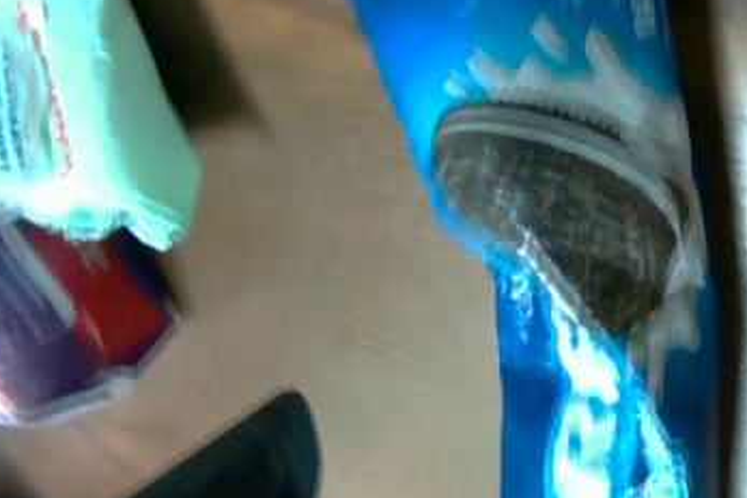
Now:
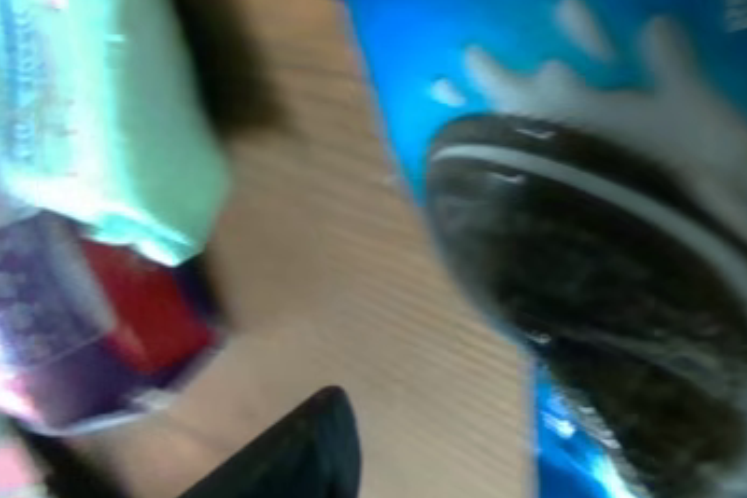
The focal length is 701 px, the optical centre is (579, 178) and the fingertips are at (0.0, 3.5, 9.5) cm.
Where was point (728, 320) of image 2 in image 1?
[645, 225]
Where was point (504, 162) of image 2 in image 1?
[496, 131]
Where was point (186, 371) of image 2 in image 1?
[149, 352]
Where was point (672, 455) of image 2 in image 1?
[613, 321]
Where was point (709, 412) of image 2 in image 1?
[635, 290]
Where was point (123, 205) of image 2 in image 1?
[115, 195]
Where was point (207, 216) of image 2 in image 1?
[192, 205]
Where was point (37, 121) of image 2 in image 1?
[12, 133]
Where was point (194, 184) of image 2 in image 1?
[183, 172]
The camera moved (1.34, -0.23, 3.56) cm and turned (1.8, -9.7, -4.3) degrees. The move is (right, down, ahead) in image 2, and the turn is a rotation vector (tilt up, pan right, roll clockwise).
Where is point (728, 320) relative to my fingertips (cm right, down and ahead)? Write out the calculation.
In image 1: (645, 225)
Lens distortion: small
Without the rotation = (645, 225) rotated by (-1.8, 9.7, 4.3) degrees = (763, 259)
Disparity in y = 259 − 320 = -61 px
Pixels from centre = 259 − 178 = 81 px
Depth = (focal length × move down − pixels from centre × move ahead) / disparity = (701 × (-0.23) − 81 × 3.56) / (-61) = (-161.23 − 288.36) / (-61) = -449.59 / (-61) = 7.4 cm
Right of the camera = (x − centre x) × depth / focal length = (728 − 579) × 7.4 / 701 = 1.6 cm
Down from the camera = (y − centre y) × depth / focal length = (320 − 178) × 7.4 / 701 = 1.5 cm
From the fingertips = (right, down, depth) − fingertips = (1.6, 1.5, 7.4) − (0.0, 3.5, 9.5) = (1.6, -2.0, -2.1) cm
Between the fingers? no
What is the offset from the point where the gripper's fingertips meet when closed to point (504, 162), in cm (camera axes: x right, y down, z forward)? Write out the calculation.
In image 1: (496, 131)
Lens distortion: small
Without the rotation = (496, 131) rotated by (-1.8, 9.7, 4.3) degrees = (618, 152)
Disparity in x = 618 − 504 = 114 px
Pixels from centre = 618 − 579 = 39 px
Depth = (focal length × move right − pixels from centre × move ahead) / disparity = (701 × 1.34 − 39 × 3.56) / 114 = (939.34 − 138.84) / 114 = 800.5 / 114 = 7.0 cm
Right of the camera = (x − centre x) × depth / focal length = (504 − 579) × 7.0 / 701 = -0.7 cm
Down from the camera = (y − centre y) × depth / focal length = (162 − 178) × 7.0 / 701 = -0.2 cm
From the fingertips = (right, down, depth) − fingertips = (-0.7, -0.2, 7.0) − (0.0, 3.5, 9.5) = (-0.7, -3.7, -2.5) cm
Between the fingers? no
